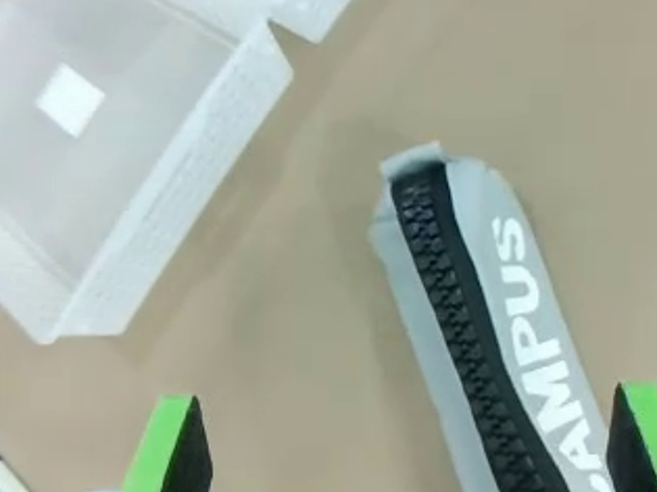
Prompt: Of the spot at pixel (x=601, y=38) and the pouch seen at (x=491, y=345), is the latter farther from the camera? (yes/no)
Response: no

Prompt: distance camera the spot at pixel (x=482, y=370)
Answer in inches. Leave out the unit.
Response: 11.4

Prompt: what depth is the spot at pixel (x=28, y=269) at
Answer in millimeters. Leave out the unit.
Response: 454

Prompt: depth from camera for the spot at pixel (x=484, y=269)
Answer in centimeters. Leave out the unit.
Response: 32.3

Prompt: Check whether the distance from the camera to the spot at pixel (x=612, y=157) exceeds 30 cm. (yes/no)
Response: yes

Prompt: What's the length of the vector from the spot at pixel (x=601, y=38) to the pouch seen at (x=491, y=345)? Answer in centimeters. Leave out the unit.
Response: 20.3

